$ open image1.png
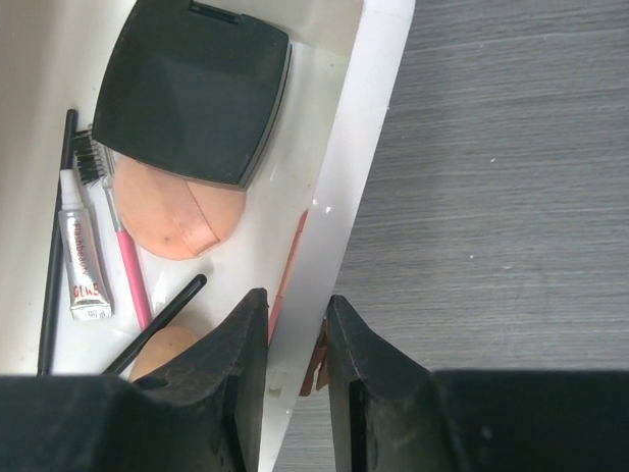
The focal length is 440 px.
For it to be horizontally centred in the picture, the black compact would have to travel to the right.
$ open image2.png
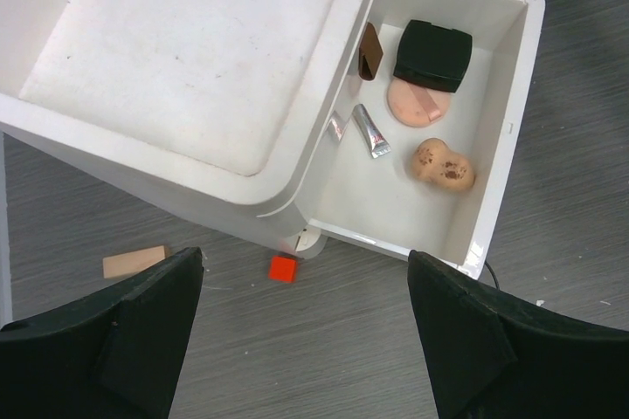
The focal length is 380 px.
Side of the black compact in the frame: right.
